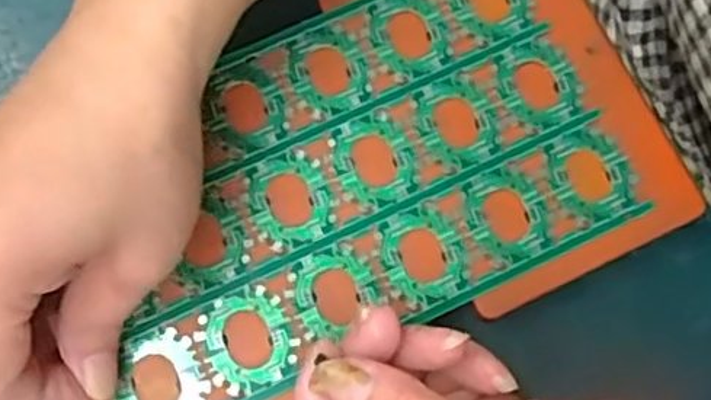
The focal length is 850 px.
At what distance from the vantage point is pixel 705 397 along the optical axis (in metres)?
0.309

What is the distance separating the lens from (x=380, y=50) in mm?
322

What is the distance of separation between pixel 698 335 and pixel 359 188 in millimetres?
137

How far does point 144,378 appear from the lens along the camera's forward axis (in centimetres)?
29.0

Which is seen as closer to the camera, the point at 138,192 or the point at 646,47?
the point at 138,192

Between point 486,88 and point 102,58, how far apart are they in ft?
0.471

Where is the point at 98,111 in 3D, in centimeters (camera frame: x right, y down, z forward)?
(-7.1, -2.5, 23.6)

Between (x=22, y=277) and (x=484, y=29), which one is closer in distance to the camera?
(x=22, y=277)

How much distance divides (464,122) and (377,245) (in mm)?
57

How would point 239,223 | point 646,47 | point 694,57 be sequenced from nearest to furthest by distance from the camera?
point 694,57, point 239,223, point 646,47

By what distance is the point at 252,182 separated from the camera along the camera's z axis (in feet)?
1.012

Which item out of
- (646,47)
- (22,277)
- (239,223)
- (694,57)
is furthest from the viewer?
(646,47)

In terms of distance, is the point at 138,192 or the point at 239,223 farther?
the point at 239,223

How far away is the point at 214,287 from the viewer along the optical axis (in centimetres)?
29.8

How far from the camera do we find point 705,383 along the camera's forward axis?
310 mm

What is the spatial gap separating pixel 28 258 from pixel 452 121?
15.9 cm

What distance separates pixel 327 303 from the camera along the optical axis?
299mm

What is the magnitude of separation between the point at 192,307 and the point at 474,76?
0.134 meters

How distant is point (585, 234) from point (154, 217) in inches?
6.03

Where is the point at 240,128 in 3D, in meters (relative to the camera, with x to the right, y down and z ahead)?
(-0.042, -0.026, 0.314)

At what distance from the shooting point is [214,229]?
0.304 metres

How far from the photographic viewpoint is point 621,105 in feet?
1.046

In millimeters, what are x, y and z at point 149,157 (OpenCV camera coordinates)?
(-59, -12, 242)
